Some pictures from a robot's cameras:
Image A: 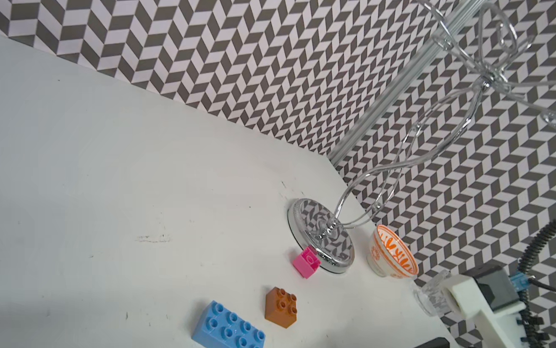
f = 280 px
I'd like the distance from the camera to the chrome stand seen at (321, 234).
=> 48.1 cm.
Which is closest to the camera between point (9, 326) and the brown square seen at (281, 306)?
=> Point (9, 326).
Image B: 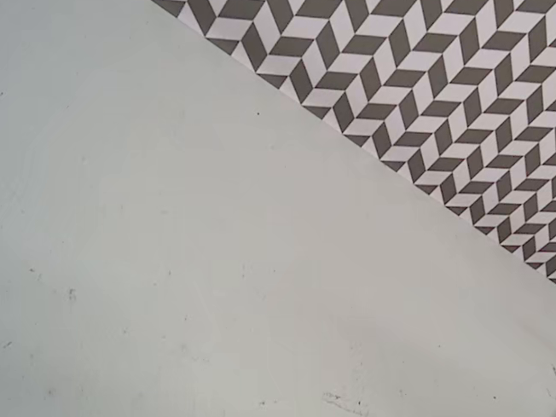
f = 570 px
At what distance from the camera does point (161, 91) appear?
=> 42.3 cm.
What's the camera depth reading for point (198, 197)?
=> 37.5 cm.
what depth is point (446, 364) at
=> 42.7 cm.
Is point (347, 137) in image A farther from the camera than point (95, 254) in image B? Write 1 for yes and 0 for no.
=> 1
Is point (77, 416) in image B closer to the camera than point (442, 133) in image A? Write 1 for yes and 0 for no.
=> 1
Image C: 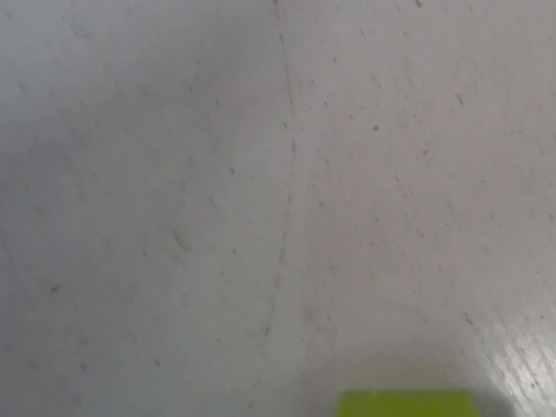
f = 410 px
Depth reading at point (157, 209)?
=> 10.6 cm.
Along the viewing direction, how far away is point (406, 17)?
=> 9.4 cm.
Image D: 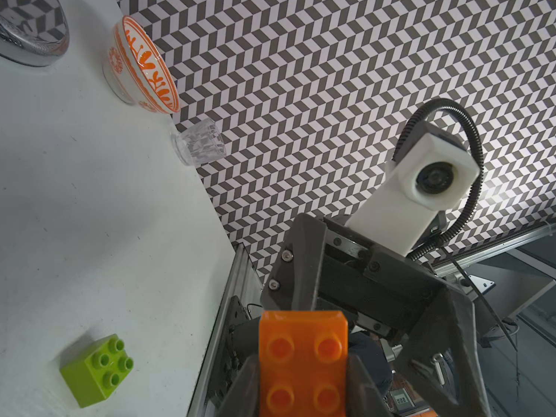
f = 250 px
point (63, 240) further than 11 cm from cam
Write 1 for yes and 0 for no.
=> 1
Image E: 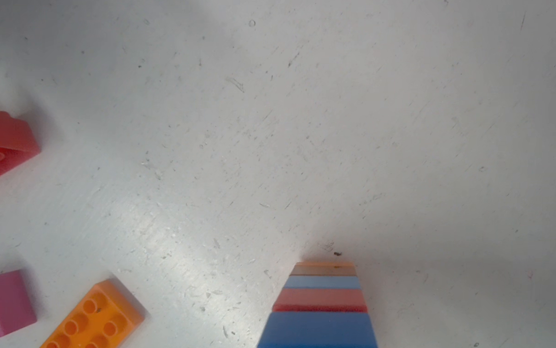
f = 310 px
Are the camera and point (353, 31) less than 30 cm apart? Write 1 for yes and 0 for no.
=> 1
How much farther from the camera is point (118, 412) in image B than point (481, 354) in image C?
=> 16.4 cm.
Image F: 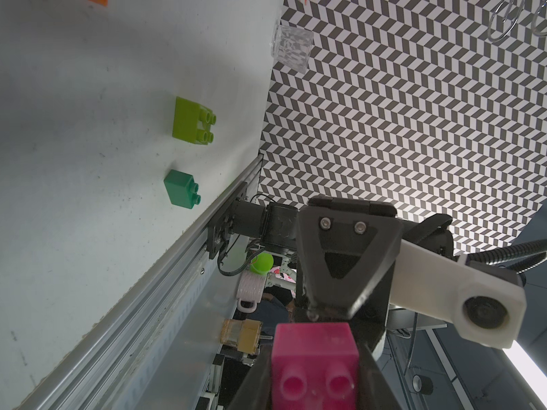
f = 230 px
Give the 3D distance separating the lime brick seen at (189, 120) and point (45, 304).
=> 15.1 cm.
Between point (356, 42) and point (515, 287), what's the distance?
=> 64.2 cm.
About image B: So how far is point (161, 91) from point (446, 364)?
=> 28.3 cm.
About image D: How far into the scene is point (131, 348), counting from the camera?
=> 23.7 cm.
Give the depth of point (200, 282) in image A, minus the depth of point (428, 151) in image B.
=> -30.2 cm.
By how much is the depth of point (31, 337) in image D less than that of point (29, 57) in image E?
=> 2.9 cm.
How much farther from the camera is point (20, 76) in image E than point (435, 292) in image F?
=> 6.0 cm.
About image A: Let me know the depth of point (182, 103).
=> 55.0 cm.
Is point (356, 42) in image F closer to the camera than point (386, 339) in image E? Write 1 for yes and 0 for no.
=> 0
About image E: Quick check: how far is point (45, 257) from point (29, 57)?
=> 10.9 cm.
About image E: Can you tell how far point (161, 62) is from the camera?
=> 18.7 cm.
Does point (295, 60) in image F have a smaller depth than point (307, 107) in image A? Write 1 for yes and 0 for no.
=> 1
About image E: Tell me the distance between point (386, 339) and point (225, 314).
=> 9.1 cm.
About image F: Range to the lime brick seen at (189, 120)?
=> 21.6 cm.
